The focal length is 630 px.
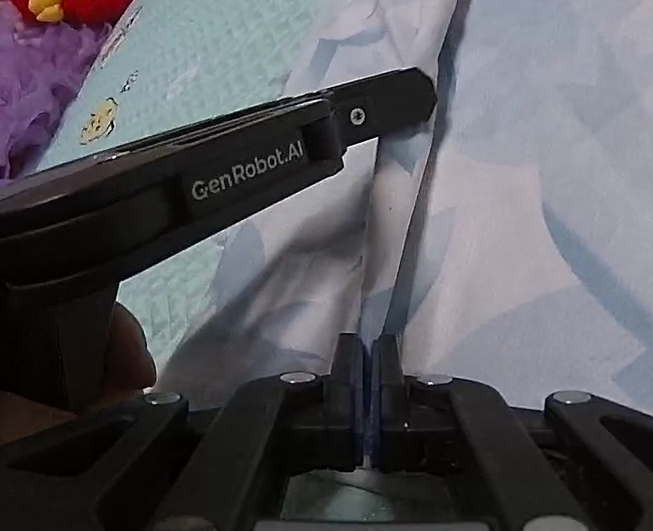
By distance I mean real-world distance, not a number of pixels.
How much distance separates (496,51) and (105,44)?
3.356ft

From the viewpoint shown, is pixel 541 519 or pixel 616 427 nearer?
pixel 541 519

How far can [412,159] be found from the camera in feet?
0.670

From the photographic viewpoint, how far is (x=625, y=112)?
0.156m

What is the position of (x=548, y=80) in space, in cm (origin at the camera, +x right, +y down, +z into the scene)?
(7.0, -5.8, 18.5)

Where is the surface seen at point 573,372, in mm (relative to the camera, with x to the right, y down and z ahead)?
(55, 25, 135)

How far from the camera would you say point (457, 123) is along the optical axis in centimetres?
20.9

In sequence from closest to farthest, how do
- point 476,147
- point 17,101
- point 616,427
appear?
point 616,427
point 476,147
point 17,101

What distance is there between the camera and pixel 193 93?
1.599 feet

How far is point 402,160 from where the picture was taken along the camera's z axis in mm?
205

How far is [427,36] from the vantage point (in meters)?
0.229

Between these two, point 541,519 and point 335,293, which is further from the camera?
point 335,293

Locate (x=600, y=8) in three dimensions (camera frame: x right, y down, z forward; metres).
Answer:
(0.089, -0.083, 0.180)

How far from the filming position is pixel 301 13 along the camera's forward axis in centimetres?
40.3

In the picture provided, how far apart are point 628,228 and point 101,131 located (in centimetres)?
66.2

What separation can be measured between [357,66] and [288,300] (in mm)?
128

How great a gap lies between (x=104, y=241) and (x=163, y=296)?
0.217m

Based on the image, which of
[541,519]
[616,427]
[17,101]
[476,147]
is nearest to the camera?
[541,519]

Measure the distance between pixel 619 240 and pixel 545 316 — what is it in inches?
1.02

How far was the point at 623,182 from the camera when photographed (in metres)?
0.147

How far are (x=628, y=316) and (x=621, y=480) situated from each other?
3.01 inches

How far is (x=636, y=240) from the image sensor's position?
0.137 m

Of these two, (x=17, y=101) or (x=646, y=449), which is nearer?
(x=646, y=449)
